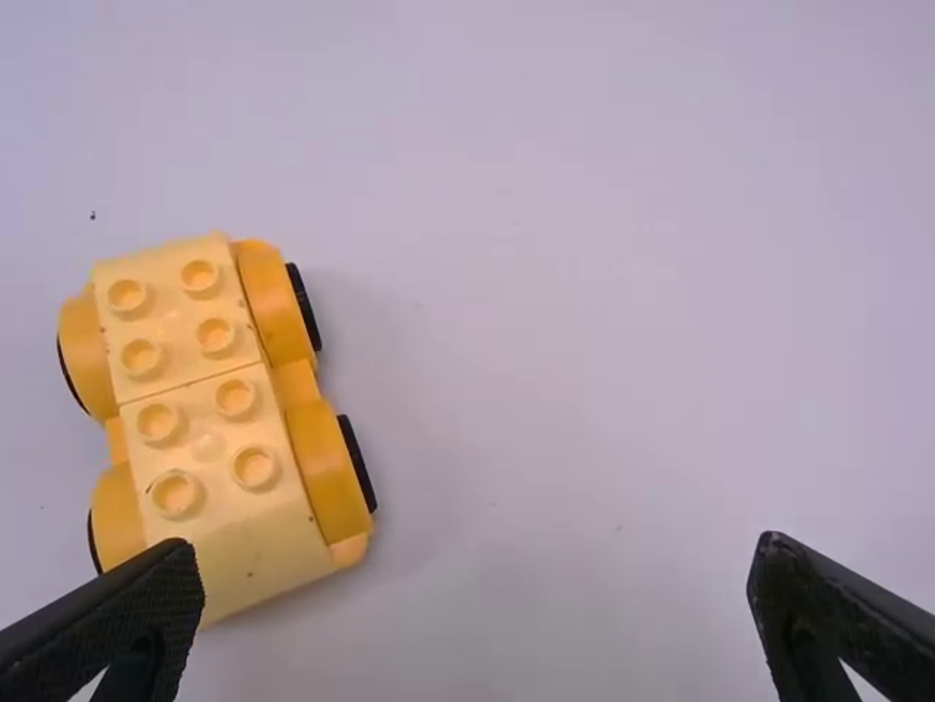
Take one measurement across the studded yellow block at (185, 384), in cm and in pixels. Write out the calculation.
Real size ≈ 8.7 cm
Edges: (141, 251), (258, 601)
Size in pixels = √((258 - 141)² + (601 - 251)²) = 369 px
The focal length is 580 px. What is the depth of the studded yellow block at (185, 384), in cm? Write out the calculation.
Depth = focal length · real size / size in pixels = 580 · 8.7 / 369 = 13.7 cm
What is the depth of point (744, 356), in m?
0.193
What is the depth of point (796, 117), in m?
0.244
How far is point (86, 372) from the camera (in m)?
0.134
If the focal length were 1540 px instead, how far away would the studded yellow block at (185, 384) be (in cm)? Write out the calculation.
Depth = focal length · real size / size in pixels = 1540 · 8.7 / 369 = 36.3 cm
